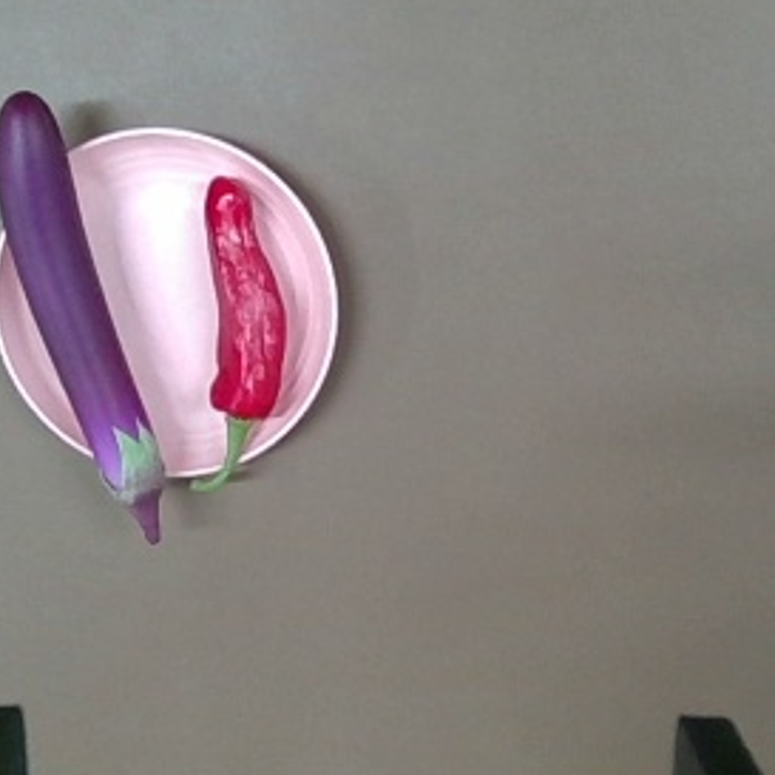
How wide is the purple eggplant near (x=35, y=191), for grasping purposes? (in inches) 1.4
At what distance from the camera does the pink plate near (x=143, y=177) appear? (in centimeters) 62.0
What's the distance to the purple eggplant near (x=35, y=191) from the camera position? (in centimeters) 56.3
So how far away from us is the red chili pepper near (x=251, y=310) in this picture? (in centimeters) 59.9
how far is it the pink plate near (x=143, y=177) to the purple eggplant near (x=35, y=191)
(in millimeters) 73
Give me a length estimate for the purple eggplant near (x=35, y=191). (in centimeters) 23.7
